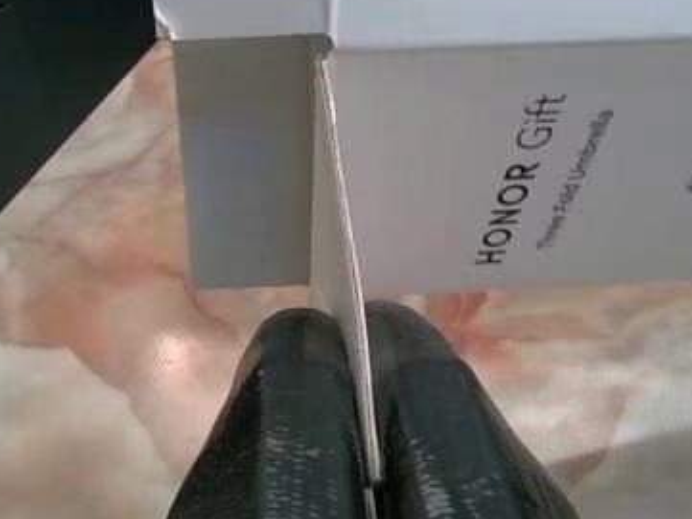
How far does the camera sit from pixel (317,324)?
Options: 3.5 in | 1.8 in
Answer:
3.5 in
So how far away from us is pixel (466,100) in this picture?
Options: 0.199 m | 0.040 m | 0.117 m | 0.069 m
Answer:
0.117 m
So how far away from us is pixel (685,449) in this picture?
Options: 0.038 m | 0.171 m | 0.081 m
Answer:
0.171 m
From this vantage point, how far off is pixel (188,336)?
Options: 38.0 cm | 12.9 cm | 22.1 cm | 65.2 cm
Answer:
22.1 cm
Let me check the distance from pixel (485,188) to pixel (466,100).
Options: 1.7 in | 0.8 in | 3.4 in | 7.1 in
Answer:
0.8 in
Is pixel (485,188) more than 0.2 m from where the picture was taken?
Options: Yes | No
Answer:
No
